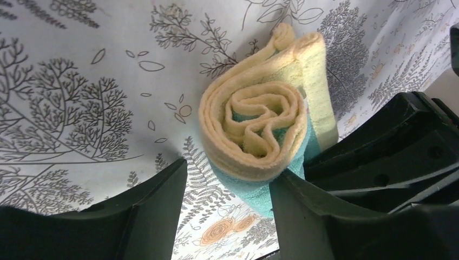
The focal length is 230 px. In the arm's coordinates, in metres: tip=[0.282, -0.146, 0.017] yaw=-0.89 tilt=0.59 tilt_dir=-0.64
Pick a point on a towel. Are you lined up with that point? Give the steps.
Towel: at (268, 123)
Where the gripper would land: (226, 162)
Gap right in the image ≈ 0.014 m
Gap up in the image ≈ 0.040 m
Image right, in the arm's axes = (cos(yaw), sin(yaw)) = (cos(-0.89), sin(-0.89)) = (0.629, -0.777)
Image up, in the arm's axes = (-sin(yaw), cos(yaw)) = (0.777, 0.629)
Move = gap right * image right + gap up * image up = 0.014 * (0.629, -0.777) + 0.040 * (0.777, 0.629) = (0.040, 0.014) m
New position = tip + move = (0.282, -0.146) + (0.040, 0.014) = (0.322, -0.132) m
Length of the move = sqrt(0.040^2 + 0.014^2) = 0.042 m
Lined up (within 0.02 m)? 0.042 >= 0.02, so no
